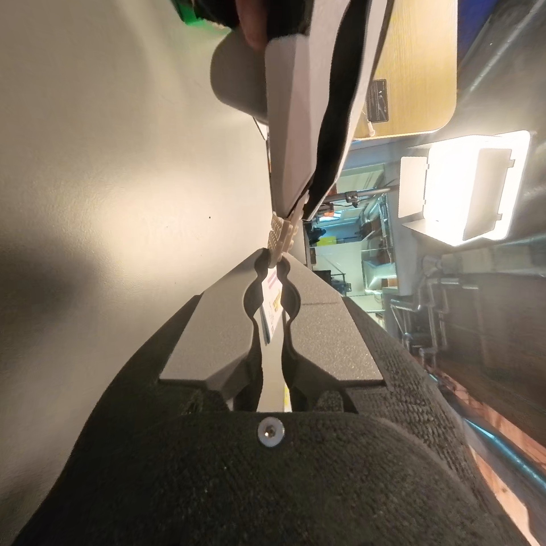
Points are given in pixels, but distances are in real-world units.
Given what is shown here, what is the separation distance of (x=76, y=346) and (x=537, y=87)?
151.19 inches

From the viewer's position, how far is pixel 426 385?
63 millimetres

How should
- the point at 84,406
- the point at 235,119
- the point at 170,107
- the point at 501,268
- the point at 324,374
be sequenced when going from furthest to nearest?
the point at 501,268
the point at 235,119
the point at 170,107
the point at 84,406
the point at 324,374

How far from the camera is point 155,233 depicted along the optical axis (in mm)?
139

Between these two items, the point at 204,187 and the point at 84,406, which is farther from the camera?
the point at 204,187

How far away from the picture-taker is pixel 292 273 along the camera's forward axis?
0.360ft

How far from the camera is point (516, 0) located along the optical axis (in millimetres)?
1079

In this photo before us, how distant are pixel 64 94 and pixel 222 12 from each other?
7.2 centimetres

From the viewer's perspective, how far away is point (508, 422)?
2979 mm

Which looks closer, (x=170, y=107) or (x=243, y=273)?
(x=243, y=273)

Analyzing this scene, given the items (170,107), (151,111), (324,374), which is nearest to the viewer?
(324,374)

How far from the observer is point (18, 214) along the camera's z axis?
0.076m

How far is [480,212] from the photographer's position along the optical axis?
463 millimetres

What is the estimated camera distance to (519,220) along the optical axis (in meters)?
2.389

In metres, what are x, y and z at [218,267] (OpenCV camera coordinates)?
(-0.052, -0.005, 0.220)

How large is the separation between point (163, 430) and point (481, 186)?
609 mm

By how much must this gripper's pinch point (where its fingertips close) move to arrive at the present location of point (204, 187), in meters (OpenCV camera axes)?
(-0.062, -0.063, 0.054)

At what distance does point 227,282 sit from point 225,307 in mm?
17

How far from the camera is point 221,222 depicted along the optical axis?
237 millimetres

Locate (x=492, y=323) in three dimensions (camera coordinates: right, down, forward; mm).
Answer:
(3039, 695, 3173)

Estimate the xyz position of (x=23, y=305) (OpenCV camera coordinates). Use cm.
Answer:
(-8.1, 1.0, 7.5)

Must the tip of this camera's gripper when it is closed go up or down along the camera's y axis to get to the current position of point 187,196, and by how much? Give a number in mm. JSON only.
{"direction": "up", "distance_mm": 46}

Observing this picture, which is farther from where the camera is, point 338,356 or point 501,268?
point 501,268

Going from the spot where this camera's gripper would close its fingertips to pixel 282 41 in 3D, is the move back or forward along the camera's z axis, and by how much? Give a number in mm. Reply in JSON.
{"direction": "back", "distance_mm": 81}

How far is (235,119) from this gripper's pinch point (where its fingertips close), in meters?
0.264

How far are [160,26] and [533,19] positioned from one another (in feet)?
11.553
